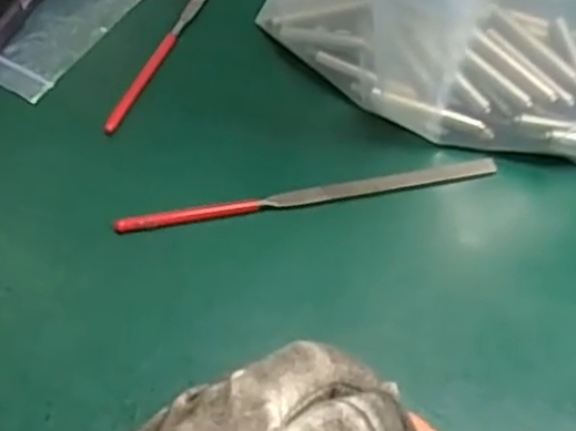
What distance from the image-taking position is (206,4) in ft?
1.293

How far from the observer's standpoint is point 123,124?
350mm

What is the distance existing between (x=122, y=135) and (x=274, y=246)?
9.3 cm

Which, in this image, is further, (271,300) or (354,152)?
(354,152)

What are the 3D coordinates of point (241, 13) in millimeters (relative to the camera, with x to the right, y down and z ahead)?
(-23, -100, 389)

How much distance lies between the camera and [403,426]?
221 mm

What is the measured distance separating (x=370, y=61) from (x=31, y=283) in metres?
0.168

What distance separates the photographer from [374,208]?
1.063ft

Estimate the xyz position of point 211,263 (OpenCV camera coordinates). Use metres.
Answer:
(-0.030, 0.019, 0.307)

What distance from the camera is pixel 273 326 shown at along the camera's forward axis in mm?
290

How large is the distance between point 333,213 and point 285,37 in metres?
0.097

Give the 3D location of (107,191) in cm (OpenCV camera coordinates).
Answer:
(-7.7, -1.0, 33.1)

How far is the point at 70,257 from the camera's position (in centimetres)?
30.9

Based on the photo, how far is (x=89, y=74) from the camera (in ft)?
1.218

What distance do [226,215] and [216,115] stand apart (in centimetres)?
6.1

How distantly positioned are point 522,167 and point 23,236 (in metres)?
0.210

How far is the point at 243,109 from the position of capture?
35.9 cm

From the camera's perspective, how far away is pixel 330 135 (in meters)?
0.353

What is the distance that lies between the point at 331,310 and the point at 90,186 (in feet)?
0.386

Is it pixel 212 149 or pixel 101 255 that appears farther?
pixel 212 149

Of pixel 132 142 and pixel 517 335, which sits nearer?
pixel 517 335
